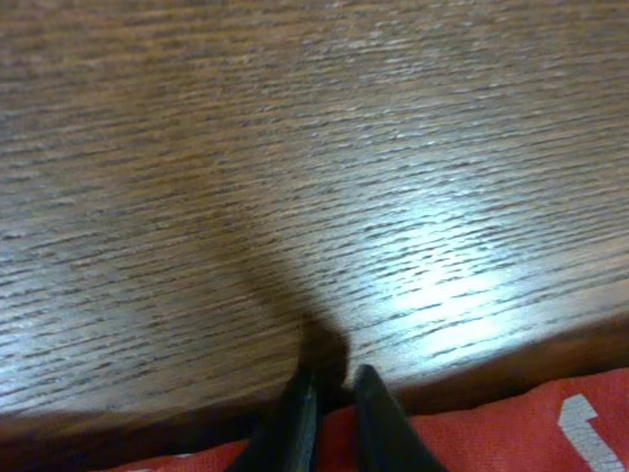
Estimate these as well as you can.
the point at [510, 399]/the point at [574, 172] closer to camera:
The point at [574, 172]
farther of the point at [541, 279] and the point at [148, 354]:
The point at [541, 279]
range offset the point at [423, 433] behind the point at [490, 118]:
2.2 cm
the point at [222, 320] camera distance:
8.5 cm
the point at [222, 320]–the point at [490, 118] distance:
6.5 cm
